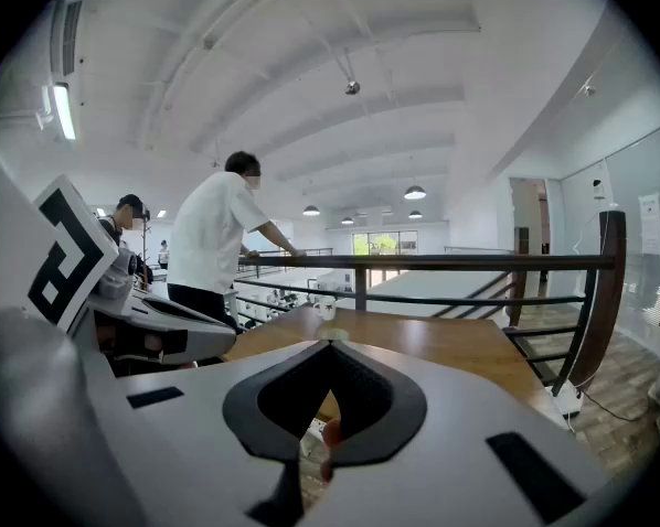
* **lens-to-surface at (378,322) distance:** 0.710 m
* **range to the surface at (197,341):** 0.092 m
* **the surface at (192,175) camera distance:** 2.822 m
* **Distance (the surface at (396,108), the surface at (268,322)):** 3.890 m
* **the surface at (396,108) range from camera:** 2.316 m
